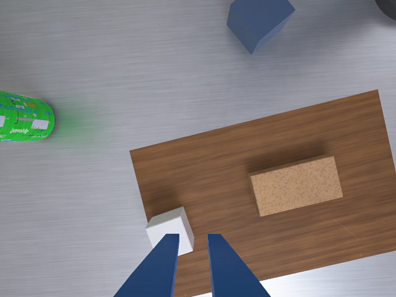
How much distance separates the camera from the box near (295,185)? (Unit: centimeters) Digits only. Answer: 30.2
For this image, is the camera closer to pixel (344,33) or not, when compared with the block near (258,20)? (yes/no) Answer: No.
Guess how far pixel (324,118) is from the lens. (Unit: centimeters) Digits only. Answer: 31.9
